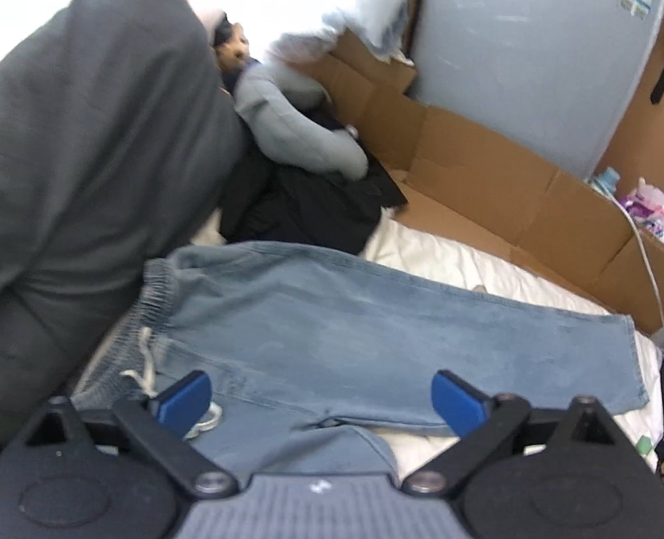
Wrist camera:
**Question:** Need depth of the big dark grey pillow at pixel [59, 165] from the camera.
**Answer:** 13.9 inches

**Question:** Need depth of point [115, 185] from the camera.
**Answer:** 17.2 inches

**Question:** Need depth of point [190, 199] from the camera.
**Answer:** 21.7 inches

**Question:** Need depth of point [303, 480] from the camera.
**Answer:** 2.3 inches

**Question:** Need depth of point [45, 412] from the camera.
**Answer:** 2.8 inches

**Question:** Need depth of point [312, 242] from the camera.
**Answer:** 23.9 inches

